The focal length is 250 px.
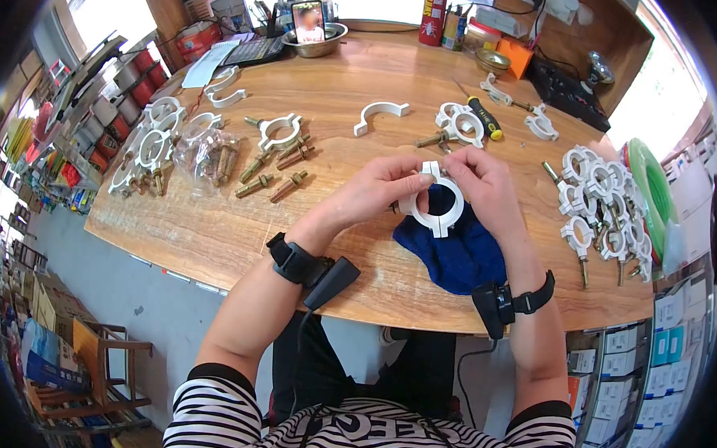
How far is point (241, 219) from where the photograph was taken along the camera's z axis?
13.28 inches

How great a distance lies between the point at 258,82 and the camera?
0.488 metres

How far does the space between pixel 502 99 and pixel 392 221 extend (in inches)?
16.98

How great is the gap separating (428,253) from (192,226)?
1.179 feet

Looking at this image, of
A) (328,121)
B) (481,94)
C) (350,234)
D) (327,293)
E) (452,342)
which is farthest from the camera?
(452,342)

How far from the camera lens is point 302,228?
0.244m

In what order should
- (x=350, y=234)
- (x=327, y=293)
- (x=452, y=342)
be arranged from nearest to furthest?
(x=327, y=293), (x=350, y=234), (x=452, y=342)

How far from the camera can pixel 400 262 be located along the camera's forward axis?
1.007 feet

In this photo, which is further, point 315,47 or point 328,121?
point 315,47

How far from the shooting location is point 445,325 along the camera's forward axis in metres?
0.272

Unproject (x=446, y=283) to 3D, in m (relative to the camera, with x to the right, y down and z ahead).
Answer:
(0.110, 0.074, 0.289)

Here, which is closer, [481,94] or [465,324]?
[465,324]

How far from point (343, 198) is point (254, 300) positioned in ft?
0.464

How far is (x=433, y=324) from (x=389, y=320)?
0.056 metres

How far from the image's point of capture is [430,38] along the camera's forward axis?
54.0 centimetres

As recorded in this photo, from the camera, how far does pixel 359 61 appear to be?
518 millimetres

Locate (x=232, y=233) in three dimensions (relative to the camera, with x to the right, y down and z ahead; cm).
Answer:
(-18.5, 1.4, 32.8)

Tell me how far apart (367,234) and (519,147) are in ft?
1.148

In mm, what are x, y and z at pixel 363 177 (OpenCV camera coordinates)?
(5, -44, 236)

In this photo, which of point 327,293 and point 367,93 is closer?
point 327,293

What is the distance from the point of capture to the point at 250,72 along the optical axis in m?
0.511

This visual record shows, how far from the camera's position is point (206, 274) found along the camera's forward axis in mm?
304

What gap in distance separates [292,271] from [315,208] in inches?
2.71
